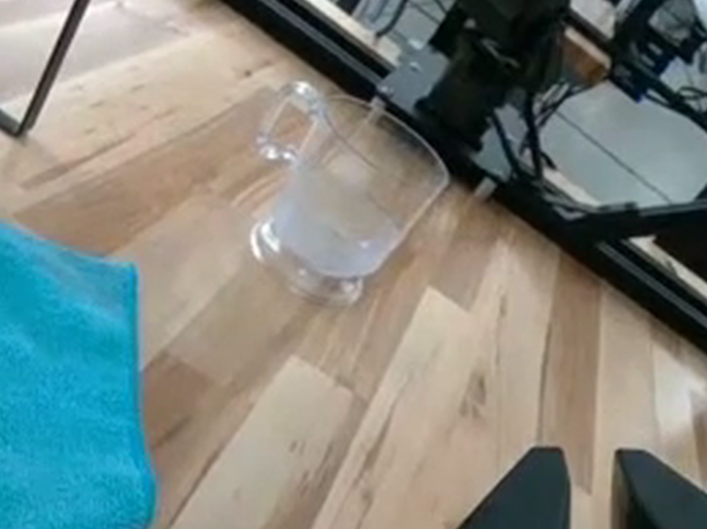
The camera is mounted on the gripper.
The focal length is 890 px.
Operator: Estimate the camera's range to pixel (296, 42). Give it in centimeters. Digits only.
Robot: 75.3
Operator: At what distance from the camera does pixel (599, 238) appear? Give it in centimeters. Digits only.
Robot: 72.4
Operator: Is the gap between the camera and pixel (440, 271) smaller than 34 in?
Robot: yes
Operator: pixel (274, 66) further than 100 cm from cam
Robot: no
